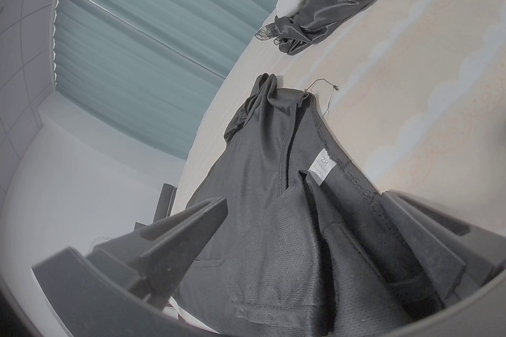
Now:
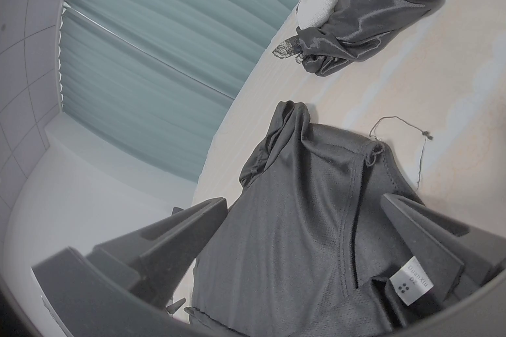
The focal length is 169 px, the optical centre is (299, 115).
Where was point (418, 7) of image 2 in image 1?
[353, 5]
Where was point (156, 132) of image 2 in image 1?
[148, 109]
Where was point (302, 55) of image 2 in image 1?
[278, 38]
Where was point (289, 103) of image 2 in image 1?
[265, 75]
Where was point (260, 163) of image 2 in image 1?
[240, 121]
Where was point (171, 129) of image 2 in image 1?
[163, 106]
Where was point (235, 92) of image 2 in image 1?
[226, 71]
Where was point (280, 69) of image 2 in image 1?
[266, 49]
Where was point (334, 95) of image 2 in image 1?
[295, 68]
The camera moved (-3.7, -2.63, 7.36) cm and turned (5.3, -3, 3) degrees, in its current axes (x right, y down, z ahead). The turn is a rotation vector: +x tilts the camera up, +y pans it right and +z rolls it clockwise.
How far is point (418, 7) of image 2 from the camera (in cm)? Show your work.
Same point in image 1: (353, 5)
Lens distortion: too large to triangulate
Depth ≈ 11.8 cm
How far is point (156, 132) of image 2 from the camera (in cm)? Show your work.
Same point in image 1: (148, 109)
Lens distortion: too large to triangulate
Depth ≈ 163.1 cm
